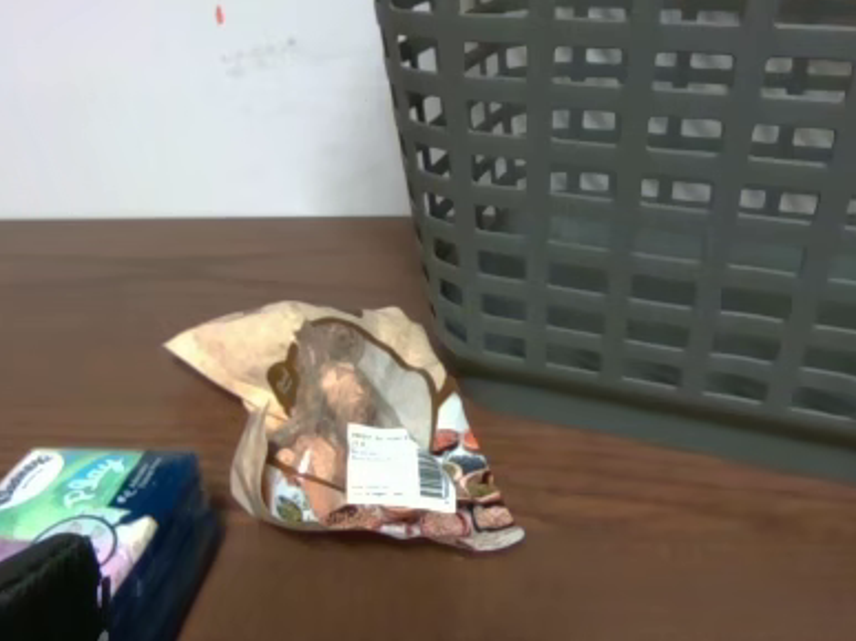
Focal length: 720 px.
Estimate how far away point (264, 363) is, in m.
0.370
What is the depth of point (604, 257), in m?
0.308
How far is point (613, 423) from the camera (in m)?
0.367
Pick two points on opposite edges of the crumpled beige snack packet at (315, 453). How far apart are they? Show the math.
Real size ≈ 12.5 cm
Edge pixels: (232, 493), (455, 388)
Apparent size = √((455 − 232)² + (493 − 388)²) = 246 px
